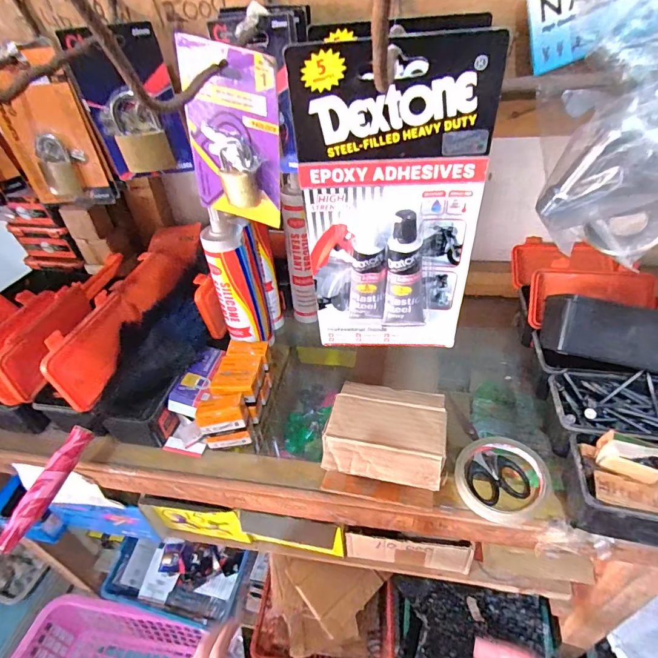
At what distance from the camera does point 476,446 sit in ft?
1.476

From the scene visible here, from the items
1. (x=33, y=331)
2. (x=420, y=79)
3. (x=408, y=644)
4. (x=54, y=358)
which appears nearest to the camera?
(x=420, y=79)

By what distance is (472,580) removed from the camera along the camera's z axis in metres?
0.608

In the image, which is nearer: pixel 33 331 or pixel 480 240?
pixel 33 331

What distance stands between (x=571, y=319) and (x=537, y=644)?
1.673ft

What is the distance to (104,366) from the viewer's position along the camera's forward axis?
1.589 feet

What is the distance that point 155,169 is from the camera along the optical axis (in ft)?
0.987

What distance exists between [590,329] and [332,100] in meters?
0.392

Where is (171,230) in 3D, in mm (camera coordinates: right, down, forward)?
(-274, -171, 699)

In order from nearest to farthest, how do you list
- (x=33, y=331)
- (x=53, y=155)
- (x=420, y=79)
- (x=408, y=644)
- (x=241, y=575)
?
(x=420, y=79) → (x=53, y=155) → (x=33, y=331) → (x=408, y=644) → (x=241, y=575)

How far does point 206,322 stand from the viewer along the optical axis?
0.532 m

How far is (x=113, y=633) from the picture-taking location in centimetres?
94.7

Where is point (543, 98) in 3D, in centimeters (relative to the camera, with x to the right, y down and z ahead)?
(13.1, -14.1, 24.7)

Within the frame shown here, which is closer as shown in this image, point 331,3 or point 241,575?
point 331,3

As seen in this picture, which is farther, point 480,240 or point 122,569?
point 122,569

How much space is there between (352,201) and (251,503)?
37.0cm

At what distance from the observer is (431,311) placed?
0.268 meters

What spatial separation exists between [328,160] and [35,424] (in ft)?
1.713

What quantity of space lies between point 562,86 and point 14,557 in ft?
5.832

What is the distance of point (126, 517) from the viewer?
642mm

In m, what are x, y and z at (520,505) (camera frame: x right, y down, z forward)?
(0.193, 0.178, 0.406)

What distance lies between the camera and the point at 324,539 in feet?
1.790

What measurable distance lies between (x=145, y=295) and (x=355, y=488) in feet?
1.329
